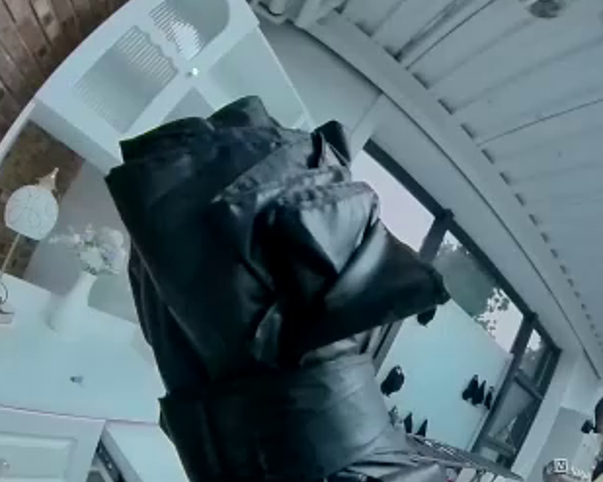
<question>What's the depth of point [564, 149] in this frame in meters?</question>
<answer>about 1.54 m</answer>
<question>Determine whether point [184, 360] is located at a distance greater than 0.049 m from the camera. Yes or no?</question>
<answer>yes</answer>
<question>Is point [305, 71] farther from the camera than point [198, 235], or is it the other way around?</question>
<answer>point [305, 71]</answer>
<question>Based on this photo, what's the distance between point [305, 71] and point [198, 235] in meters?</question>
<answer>about 1.98 m</answer>
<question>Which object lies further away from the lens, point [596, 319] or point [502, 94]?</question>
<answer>point [596, 319]</answer>
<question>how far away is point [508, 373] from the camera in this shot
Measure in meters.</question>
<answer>about 2.39 m</answer>
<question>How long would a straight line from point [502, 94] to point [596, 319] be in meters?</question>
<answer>about 2.73 m</answer>
